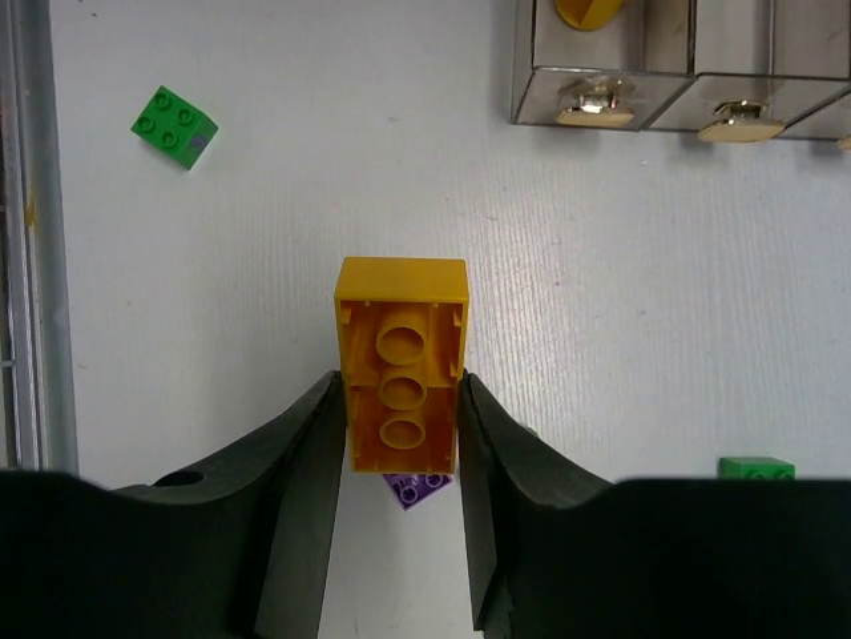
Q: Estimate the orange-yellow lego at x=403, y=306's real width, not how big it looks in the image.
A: 3.1 centimetres
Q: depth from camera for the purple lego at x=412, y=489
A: 28.9 centimetres
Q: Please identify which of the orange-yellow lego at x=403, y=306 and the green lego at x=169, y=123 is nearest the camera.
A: the orange-yellow lego
